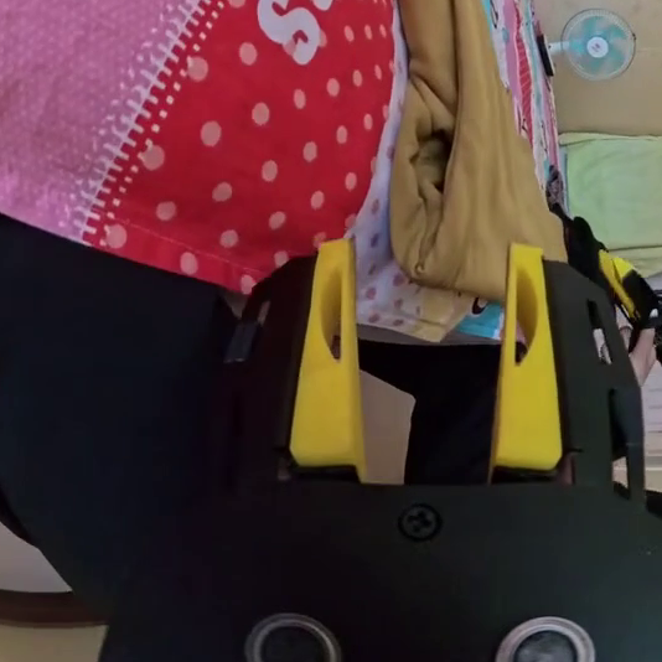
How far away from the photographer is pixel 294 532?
5.6 cm

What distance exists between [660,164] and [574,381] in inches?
99.90

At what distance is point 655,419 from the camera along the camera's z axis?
167.9 cm

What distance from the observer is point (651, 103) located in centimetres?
111.7

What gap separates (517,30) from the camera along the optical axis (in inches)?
22.07

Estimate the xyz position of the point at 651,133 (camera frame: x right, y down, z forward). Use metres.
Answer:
(2.032, -1.220, 1.341)

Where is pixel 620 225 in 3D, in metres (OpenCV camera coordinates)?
(1.709, -0.574, 1.526)

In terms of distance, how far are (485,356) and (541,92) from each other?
963mm

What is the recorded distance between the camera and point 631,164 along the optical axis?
1441 mm

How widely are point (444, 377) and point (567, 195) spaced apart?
186.0cm

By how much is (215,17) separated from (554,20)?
1835 mm

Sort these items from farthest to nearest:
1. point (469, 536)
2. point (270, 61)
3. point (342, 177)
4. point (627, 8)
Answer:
point (627, 8) > point (342, 177) > point (270, 61) > point (469, 536)

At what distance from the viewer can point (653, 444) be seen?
165.9 centimetres

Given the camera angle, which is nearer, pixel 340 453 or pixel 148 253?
pixel 340 453

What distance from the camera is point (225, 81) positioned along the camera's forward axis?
0.298ft

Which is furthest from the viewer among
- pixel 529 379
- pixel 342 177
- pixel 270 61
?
pixel 342 177

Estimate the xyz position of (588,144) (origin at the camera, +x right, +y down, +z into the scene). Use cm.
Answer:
(161.5, -116.5, 159.1)

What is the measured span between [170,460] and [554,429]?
0.116m

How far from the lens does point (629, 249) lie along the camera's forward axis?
5.009ft

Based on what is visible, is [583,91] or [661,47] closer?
[661,47]

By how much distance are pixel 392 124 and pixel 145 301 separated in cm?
13.8

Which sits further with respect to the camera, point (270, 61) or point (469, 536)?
point (270, 61)

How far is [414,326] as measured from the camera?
0.245 m
